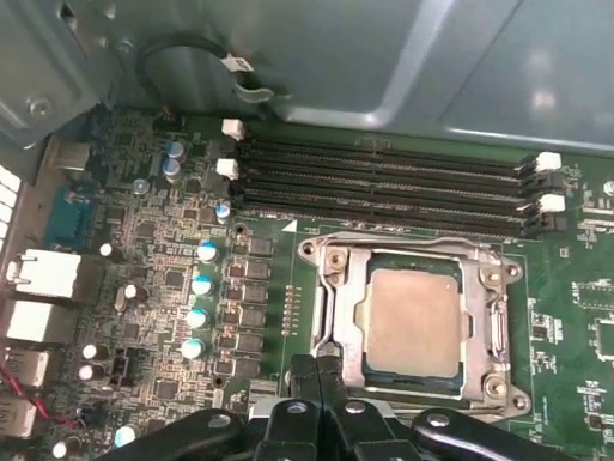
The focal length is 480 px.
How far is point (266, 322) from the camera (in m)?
0.206
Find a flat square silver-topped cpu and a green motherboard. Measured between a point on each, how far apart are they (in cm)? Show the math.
Flat square silver-topped cpu: pixel (413, 322), depth: about 20.0 cm
Green motherboard: pixel (587, 322), depth: about 21.0 cm
Offset across the image: about 8.1 cm
Depth offset = 21.0 - 20.0 = 1.0 cm
Total distance = sqrt(offset across the image^2 + depth offset^2) = sqrt(8.1^2 + 1.0^2) = 8.2 cm
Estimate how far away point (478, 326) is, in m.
0.201
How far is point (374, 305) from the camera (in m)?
0.202
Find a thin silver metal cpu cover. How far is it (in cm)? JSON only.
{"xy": [411, 256], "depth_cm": 21.6}
